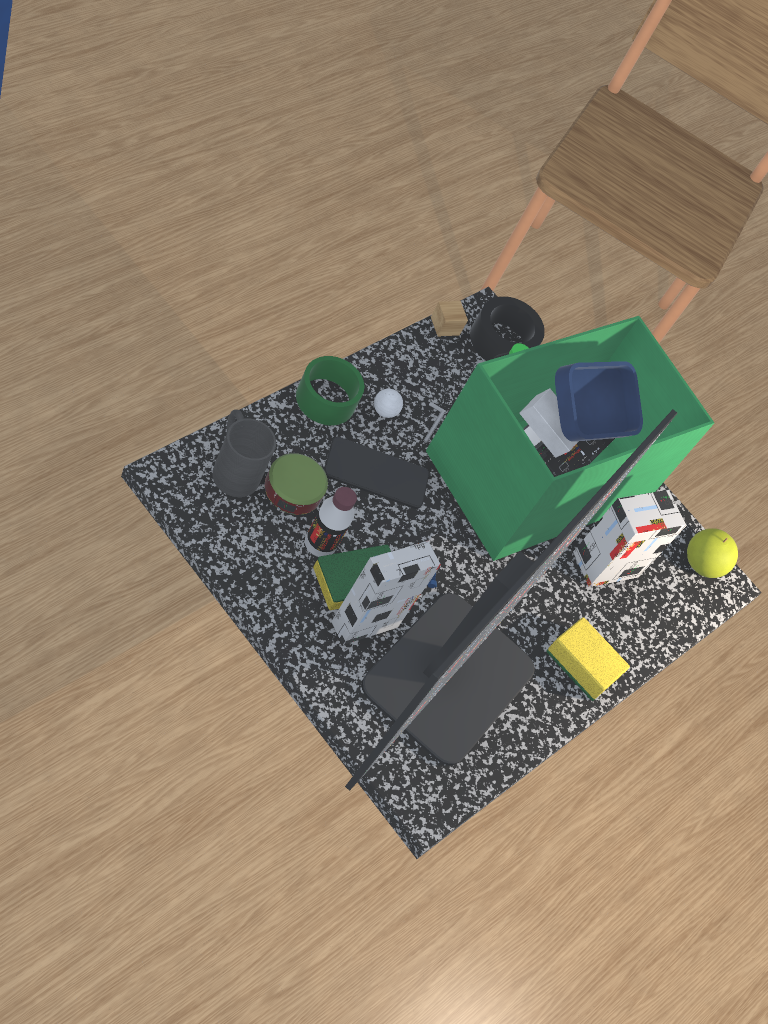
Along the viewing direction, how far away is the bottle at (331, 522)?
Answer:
6.5 ft
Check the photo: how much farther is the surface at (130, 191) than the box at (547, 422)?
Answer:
4.2 ft
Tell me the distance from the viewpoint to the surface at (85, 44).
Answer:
11.7 ft
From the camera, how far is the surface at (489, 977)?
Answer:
8.7 ft
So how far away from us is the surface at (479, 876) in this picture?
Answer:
9.0 ft
